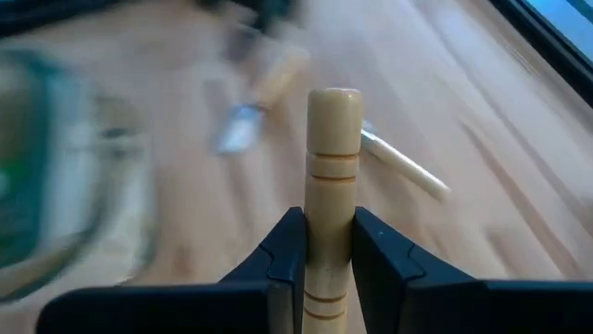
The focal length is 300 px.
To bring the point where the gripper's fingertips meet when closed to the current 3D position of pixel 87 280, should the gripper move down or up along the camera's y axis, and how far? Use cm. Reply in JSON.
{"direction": "down", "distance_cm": 7.7}

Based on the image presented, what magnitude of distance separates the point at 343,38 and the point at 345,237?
1.251 feet

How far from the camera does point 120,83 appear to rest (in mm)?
420

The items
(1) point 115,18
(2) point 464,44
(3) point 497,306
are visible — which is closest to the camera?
(3) point 497,306

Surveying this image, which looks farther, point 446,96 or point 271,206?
point 446,96

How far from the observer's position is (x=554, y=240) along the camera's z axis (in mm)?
277

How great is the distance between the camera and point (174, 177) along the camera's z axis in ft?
1.135

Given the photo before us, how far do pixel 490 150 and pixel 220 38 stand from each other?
0.385m

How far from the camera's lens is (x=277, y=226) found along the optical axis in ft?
0.286

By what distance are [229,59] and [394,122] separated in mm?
242

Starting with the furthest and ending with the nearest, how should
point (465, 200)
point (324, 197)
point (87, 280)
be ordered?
point (465, 200)
point (87, 280)
point (324, 197)

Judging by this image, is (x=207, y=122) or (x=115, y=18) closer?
(x=207, y=122)

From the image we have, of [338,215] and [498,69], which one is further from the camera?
[498,69]

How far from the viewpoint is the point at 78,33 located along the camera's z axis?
478 millimetres

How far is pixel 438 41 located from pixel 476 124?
0.135 meters

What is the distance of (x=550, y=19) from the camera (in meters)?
0.381

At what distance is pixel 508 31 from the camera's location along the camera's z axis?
1.292 ft

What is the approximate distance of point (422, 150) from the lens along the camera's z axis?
33.0 centimetres

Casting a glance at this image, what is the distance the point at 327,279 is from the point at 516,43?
438 mm

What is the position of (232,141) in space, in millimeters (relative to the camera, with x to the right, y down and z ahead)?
(-84, -31, 360)

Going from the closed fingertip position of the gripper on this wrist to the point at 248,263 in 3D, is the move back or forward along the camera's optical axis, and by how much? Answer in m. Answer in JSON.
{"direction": "back", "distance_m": 0.043}

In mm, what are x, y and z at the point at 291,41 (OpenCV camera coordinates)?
(-16, -178, 425)

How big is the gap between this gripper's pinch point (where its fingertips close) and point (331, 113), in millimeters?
41

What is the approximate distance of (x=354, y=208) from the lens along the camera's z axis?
97 mm

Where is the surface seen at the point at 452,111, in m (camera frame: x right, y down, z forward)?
(0.175, -0.065, 0.348)

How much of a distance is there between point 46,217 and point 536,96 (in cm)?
48.5

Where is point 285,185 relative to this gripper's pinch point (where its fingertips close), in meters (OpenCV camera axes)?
(-0.029, 0.001, 0.219)
